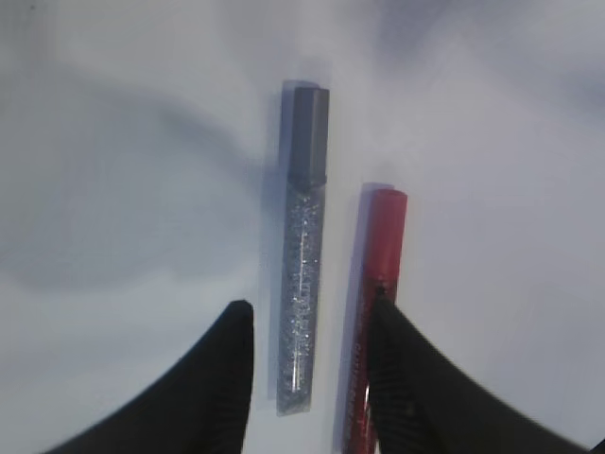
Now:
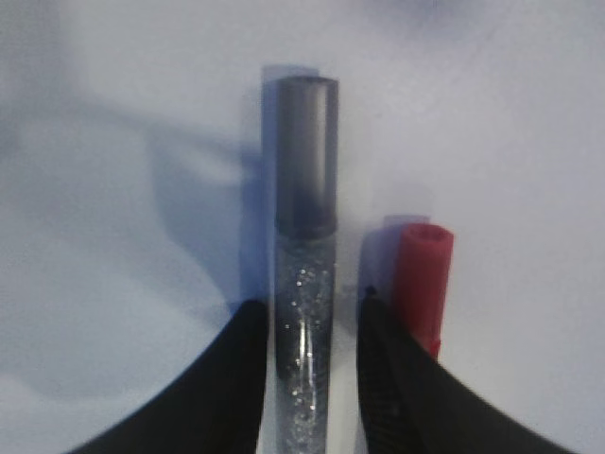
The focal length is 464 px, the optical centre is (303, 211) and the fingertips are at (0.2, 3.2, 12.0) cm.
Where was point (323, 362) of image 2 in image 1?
[314, 272]
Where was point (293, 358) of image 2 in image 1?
[293, 270]
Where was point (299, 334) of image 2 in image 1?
[297, 253]
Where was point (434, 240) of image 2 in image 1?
[395, 196]
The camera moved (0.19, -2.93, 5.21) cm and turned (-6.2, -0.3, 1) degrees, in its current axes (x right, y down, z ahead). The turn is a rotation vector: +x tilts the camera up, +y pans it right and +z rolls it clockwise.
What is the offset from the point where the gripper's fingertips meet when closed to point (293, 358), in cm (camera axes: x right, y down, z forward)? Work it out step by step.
Match in image 1: (293, 270)
Lens distortion: small
Corrected for the turn = (293, 270) rotated by (6.2, 0.3, -1) degrees = (296, 220)
Disparity in y = 220 - 358 = -138 px
Pixels from centre = 220 - 211 = 9 px
Depth = (focal length * move down - pixels from centre * move ahead) / disparity = (464 * (-2.93) - 9 * 5.21) / (-138) = (-1359.52 - 46.89) / (-138) = -1406.41 / (-138) = 10.2 cm
Right of the camera = (x - centre x) * depth / focal length = (293 - 303) * 10.2 / 464 = -0.2 cm
Down from the camera = (y - centre y) * depth / focal length = (358 - 211) * 10.2 / 464 = 3.2 cm
Offset = (right, down, depth) - fingertips = (-0.2, 3.2, 10.2) - (0.2, 3.2, 12.0) = (-0.4, 0.0, -1.8) cm
Would closing now pinch that exact spot? yes
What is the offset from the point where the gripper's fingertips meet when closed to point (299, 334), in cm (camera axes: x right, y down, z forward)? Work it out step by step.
Match in image 1: (297, 253)
Lens distortion: small
Corrected for the turn = (297, 253) rotated by (6.2, 0.3, -1) degrees = (300, 203)
Disparity in y = 203 - 334 = -131 px
Pixels from centre = 203 - 211 = -8 px
Depth = (focal length * move down - pixels from centre * move ahead) / disparity = (464 * (-2.93) - (-8) * 5.21) / (-131) = (-1359.52 - (-41.68)) / (-131) = -1317.84 / (-131) = 10.1 cm
Right of the camera = (x - centre x) * depth / focal length = (299 - 303) * 10.1 / 464 = -0.1 cm
Down from the camera = (y - centre y) * depth / focal length = (334 - 211) * 10.1 / 464 = 2.7 cm
Offset = (right, down, depth) - fingertips = (-0.1, 2.7, 10.1) - (0.2, 3.2, 12.0) = (-0.3, -0.5, -1.9) cm
Would closing now pinch that exact spot? maybe
